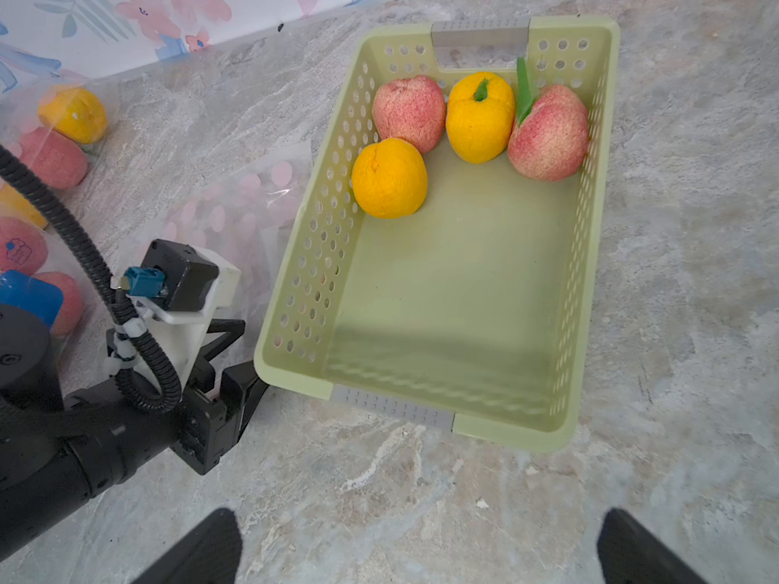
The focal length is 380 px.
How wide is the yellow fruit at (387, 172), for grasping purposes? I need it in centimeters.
6.5 centimeters

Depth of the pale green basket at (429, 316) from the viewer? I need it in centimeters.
33.9 centimeters

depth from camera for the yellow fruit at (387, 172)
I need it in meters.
0.325 meters

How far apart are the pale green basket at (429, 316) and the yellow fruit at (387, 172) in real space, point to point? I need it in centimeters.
12.1 centimeters

